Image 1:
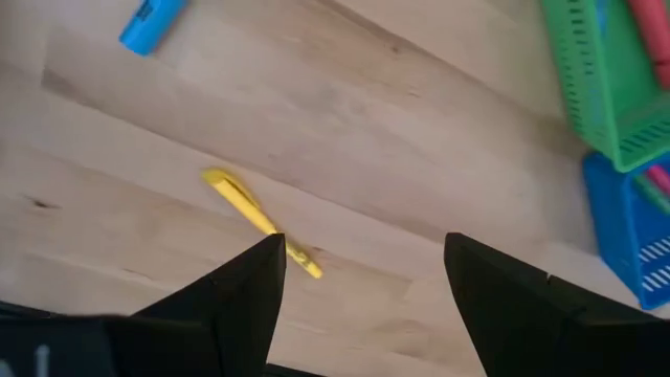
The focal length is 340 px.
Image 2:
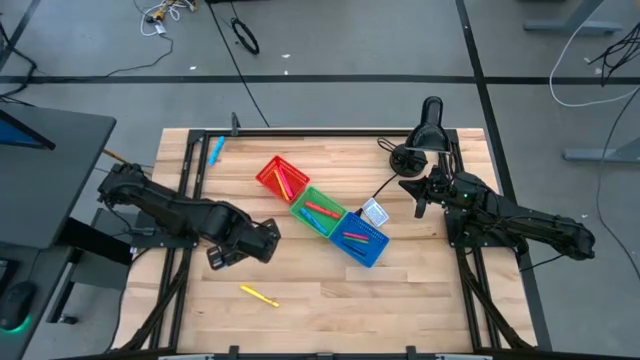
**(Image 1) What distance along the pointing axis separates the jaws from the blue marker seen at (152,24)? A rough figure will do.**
14 centimetres.

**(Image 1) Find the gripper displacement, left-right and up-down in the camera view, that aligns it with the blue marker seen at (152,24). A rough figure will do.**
Left 13 centimetres, then up 8 centimetres.

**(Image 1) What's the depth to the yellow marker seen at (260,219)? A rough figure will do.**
29 centimetres.

